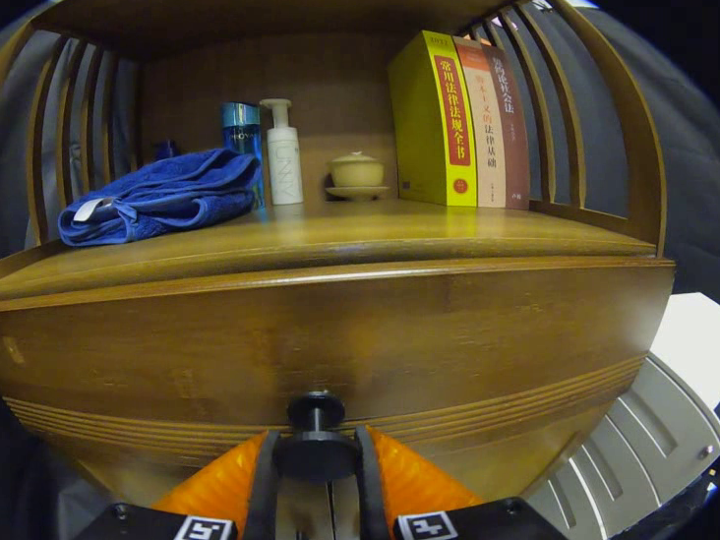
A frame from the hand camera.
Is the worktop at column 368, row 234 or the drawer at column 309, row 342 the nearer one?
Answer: The drawer.
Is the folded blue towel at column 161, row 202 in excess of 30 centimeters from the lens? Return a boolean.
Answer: False
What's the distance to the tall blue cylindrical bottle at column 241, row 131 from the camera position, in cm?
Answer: 38.3 centimeters.
